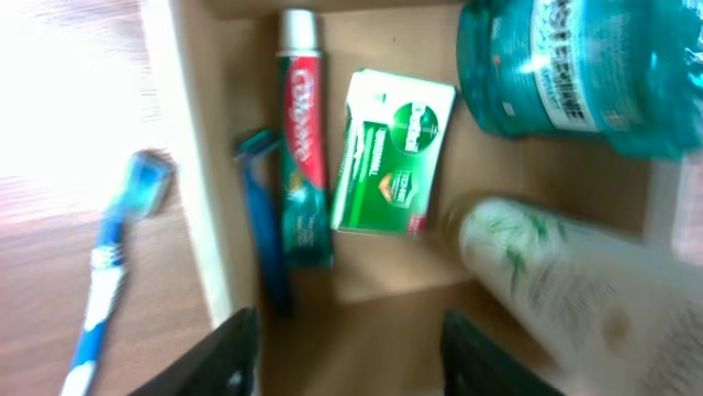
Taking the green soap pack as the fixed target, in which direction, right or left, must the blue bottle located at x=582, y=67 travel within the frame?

Left.

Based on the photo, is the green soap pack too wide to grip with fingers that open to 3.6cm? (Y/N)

Y.

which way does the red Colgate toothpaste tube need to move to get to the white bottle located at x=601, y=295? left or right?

Right.

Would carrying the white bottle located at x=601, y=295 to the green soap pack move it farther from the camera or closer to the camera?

Farther.

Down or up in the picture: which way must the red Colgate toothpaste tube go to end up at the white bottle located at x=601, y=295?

Down.

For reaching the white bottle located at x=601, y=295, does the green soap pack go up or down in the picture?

Down.

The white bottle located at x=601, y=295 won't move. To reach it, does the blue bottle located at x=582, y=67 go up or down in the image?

Down.

